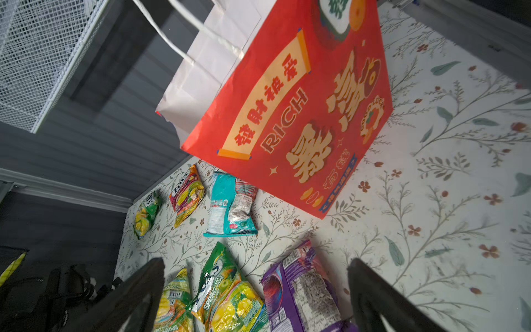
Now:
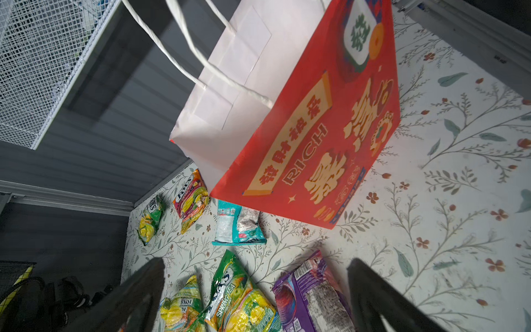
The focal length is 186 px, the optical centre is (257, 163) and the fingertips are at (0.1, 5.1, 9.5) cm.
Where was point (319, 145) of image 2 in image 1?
[299, 113]
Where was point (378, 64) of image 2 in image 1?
[361, 38]
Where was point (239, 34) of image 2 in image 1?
[228, 13]
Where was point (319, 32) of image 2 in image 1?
out of view
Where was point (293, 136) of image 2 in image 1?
[269, 96]
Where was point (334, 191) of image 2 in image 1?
[321, 172]
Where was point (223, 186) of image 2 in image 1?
[195, 139]
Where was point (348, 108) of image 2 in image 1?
[330, 79]
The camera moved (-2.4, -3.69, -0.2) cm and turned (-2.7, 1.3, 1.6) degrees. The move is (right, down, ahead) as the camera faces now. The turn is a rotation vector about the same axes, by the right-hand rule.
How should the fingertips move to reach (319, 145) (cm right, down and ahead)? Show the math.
Same point in image 1: (299, 113)
Lens distortion: small
With the camera's turn undone = (299, 113) rotated by (2.7, -1.3, -1.6) degrees = (294, 103)
Shift in y = 103 - 145 = -42 px
Pixels from centre = 103 - 163 = -60 px
Depth = (focal length * move down - pixels from centre * move ahead) / shift = (186 * (-3.69) - (-60) * (-0.2)) / (-42) = (-686.34 - 12) / (-42) = -698.34 / (-42) = 16.6 cm
Right of the camera ~ 5.5 cm
Down from the camera ~ -1.4 cm
Offset = (right, down, depth) - fingertips = (5.5, -1.4, 16.6) - (0.1, 5.1, 9.5) = (5.4, -6.5, 7.1) cm
Between the fingers? no
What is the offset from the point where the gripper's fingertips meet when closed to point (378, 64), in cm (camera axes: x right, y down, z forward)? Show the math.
Same point in image 1: (361, 38)
Lens distortion: small
With the camera's turn undone = (361, 38) rotated by (2.7, -1.3, -1.6) degrees = (355, 24)
Shift in y = 24 - 64 = -40 px
Pixels from centre = 24 - 163 = -139 px
Depth = (focal length * move down - pixels from centre * move ahead) / shift = (186 * (-3.69) - (-139) * (-0.2)) / (-40) = (-686.34 - 27.8) / (-40) = -714.14 / (-40) = 17.9 cm
Right of the camera ~ 11.7 cm
Down from the camera ~ -8.8 cm
Offset = (right, down, depth) - fingertips = (11.7, -8.8, 17.9) - (0.1, 5.1, 9.5) = (11.6, -13.9, 8.4) cm
Between the fingers? no
